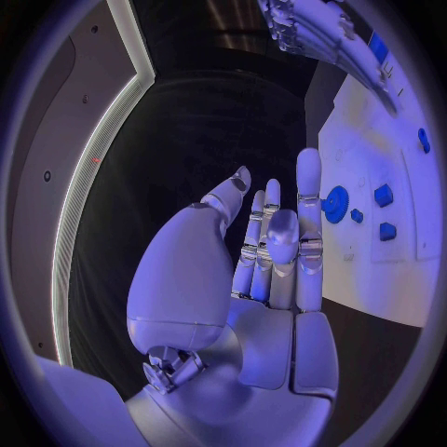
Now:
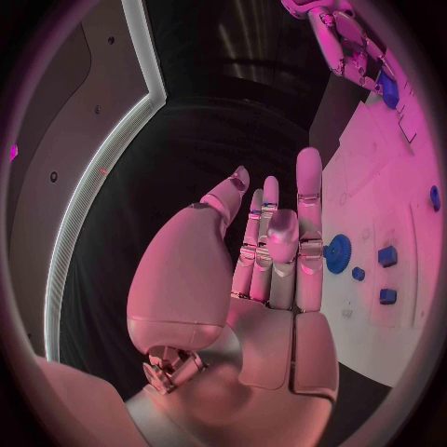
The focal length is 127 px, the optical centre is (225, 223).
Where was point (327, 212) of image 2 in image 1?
[324, 170]
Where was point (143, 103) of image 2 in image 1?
[132, 85]
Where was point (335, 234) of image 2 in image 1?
[333, 187]
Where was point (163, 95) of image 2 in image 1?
[151, 74]
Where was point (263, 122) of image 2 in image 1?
[257, 91]
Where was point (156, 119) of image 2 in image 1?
[147, 99]
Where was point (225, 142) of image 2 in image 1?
[220, 112]
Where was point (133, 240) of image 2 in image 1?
[133, 221]
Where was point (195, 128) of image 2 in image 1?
[187, 103]
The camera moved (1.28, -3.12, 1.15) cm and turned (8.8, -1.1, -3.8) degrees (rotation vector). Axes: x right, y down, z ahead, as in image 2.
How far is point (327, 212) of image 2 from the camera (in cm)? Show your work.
Same point in image 1: (324, 170)
Lens distortion: too large to triangulate
Depth ≈ 25.3 cm
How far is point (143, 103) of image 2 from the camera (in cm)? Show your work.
Same point in image 1: (132, 85)
Lens distortion: too large to triangulate
Depth ≈ 102.8 cm
